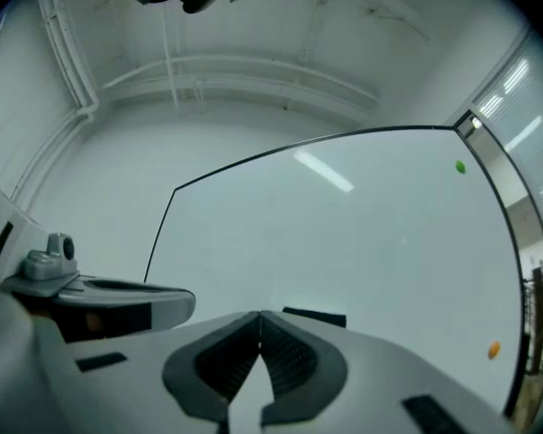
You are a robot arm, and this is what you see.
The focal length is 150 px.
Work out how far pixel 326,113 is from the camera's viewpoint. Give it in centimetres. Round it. 180
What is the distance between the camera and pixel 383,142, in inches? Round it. 13
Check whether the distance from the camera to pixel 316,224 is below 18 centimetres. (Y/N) N.
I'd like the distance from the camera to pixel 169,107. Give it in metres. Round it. 1.42
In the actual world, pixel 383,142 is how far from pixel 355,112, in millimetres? 1822
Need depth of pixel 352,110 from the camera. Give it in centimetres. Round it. 158
